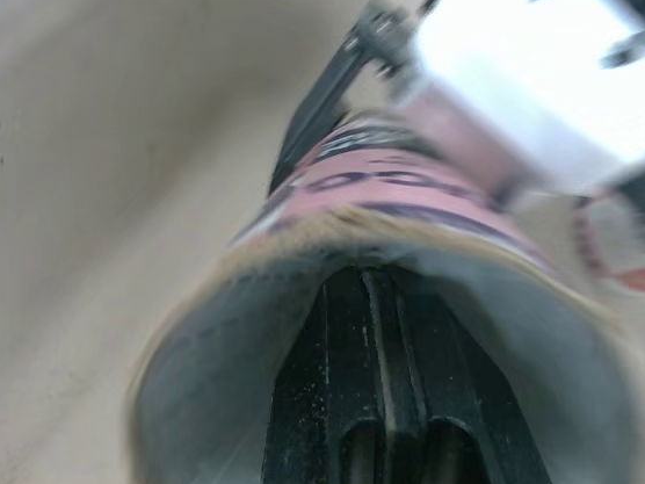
Give me the depth of the spot at pixel column 608, row 168. A rough figure will do. Say it as you would aloud.
Answer: Eight centimetres
Could you estimate how far the spot at pixel column 407, row 349 is from the camera? A rough figure will do. Say it as you would aloud.
Answer: Seven centimetres
Please report the distance between the lens and the spot at pixel column 104, row 375. A rough figure will do. Say it as you would aloud.
Answer: Seventeen centimetres
So how far is the spot at pixel column 84, row 356 from the spot at pixel column 104, row 375? A rough figure will do. Say it as you would aloud.
Answer: One centimetre
Distance of the spot at pixel column 175, row 464 from the lens? A rough figure will do. Say it as you would aloud.
Answer: Seven centimetres
What distance separates the spot at pixel column 120, row 298 from the camera? A rough figure will do. Say it as you would aloud.
Answer: Seventeen centimetres
Who's farther from the camera here, the spot at pixel column 469, row 370 or the spot at pixel column 84, row 356?
Answer: The spot at pixel column 84, row 356
